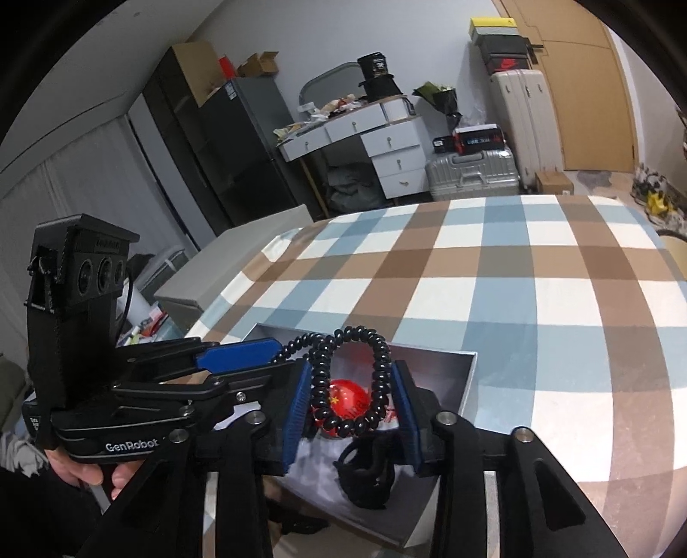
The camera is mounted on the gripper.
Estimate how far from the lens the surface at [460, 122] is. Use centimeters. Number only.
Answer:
124
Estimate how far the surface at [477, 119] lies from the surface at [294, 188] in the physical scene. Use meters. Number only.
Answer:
1.40
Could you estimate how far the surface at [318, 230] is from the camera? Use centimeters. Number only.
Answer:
55
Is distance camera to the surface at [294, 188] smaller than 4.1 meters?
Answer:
yes
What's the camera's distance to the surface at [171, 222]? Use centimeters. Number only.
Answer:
272
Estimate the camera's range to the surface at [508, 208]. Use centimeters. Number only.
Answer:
34
